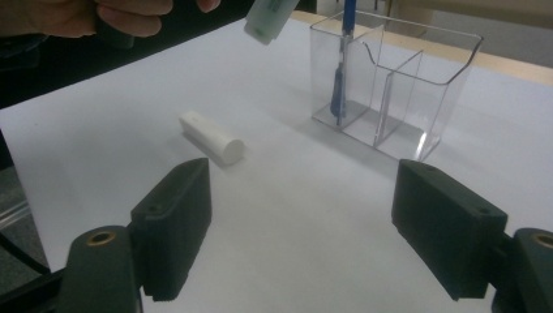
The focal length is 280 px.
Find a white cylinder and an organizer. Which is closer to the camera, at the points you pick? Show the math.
White cylinder: pixel (223, 145), depth ~ 26.7 cm
Organizer: pixel (377, 72), depth ~ 22.8 cm
Depths: 22.8 < 26.7
Closer: organizer
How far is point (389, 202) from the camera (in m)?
0.233
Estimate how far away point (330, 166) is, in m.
0.268
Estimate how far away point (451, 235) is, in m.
0.073
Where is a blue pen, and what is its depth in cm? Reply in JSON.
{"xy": [348, 21], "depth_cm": 27.3}
